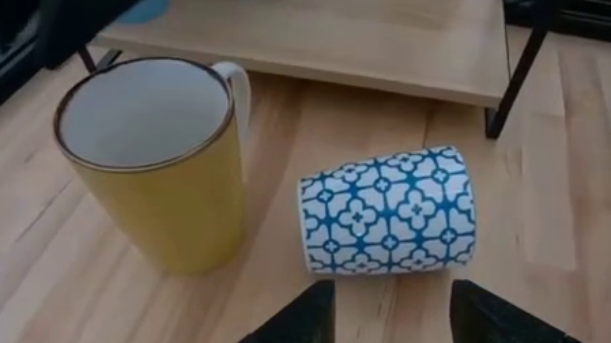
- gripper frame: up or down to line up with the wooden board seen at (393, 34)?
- up
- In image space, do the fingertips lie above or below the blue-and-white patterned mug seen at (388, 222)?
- below
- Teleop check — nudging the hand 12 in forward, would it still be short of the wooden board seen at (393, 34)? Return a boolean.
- true
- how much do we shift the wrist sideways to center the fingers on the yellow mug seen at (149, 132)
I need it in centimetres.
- left by 13.0 cm
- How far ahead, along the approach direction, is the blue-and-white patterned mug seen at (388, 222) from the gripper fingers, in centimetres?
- 15.4 cm
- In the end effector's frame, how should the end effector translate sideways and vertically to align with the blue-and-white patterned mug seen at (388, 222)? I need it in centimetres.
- right by 0.6 cm, down by 3.2 cm
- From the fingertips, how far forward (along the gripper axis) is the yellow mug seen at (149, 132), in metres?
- 0.155 m
